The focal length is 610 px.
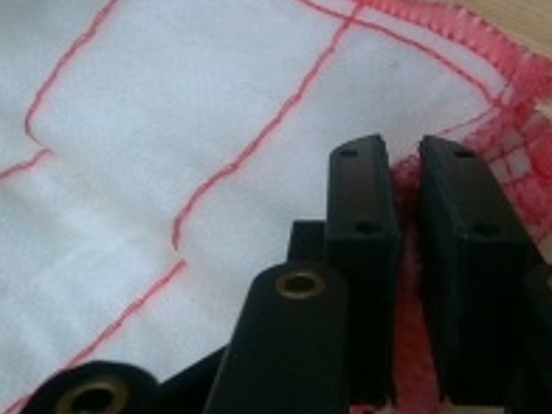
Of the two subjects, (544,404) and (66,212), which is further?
(66,212)

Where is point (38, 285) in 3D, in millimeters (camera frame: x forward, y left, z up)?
(124, 45, -15)

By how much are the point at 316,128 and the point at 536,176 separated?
4.2 cm

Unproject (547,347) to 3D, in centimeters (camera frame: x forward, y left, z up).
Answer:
(6.1, -2.8, -1.4)

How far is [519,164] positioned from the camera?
0.350 ft

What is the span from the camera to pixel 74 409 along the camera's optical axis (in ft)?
0.200

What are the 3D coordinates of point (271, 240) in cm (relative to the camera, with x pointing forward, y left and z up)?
(10.9, 0.0, -0.6)

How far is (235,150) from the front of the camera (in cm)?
12.1

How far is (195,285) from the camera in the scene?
0.380ft

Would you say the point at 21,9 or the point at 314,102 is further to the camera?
the point at 21,9

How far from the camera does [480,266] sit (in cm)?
7.1

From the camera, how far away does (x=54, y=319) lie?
0.118m

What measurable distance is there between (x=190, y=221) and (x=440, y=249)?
0.054m

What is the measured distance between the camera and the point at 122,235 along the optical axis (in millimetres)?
127

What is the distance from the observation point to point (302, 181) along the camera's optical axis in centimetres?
11.3

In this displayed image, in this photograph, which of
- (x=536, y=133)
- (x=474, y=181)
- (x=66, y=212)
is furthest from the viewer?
(x=66, y=212)

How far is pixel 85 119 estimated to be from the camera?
0.444 feet

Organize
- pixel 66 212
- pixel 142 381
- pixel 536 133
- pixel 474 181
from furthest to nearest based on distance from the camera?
pixel 66 212, pixel 536 133, pixel 474 181, pixel 142 381

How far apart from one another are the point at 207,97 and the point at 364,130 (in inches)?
1.40

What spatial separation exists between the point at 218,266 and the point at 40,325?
0.035 metres

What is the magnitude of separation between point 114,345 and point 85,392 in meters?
0.052

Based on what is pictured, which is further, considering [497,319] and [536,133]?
[536,133]

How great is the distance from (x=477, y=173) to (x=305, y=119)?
4.4cm
